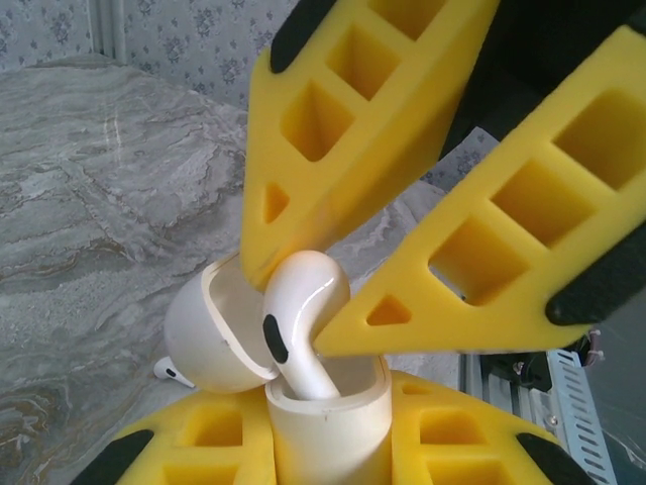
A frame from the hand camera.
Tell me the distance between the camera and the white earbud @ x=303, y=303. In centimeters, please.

6.3

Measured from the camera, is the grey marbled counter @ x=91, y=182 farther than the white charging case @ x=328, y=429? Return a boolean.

true

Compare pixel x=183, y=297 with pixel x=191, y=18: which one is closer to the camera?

pixel x=183, y=297

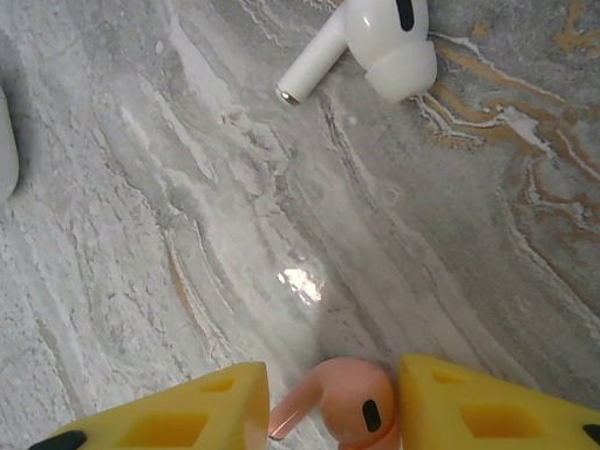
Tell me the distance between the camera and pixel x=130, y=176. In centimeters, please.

12.1

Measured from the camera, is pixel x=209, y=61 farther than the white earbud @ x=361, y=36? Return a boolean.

true

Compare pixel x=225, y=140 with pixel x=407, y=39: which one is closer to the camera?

pixel x=407, y=39

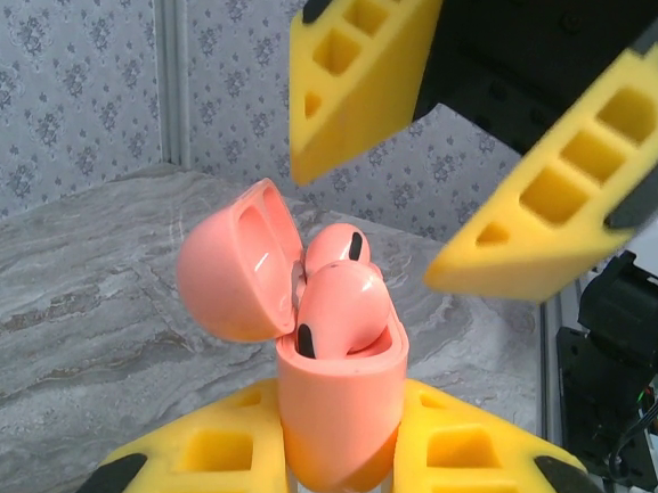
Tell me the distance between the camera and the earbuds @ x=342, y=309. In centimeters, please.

7.1

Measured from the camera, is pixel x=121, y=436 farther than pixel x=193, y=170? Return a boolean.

false

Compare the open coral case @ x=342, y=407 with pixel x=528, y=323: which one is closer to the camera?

open coral case @ x=342, y=407

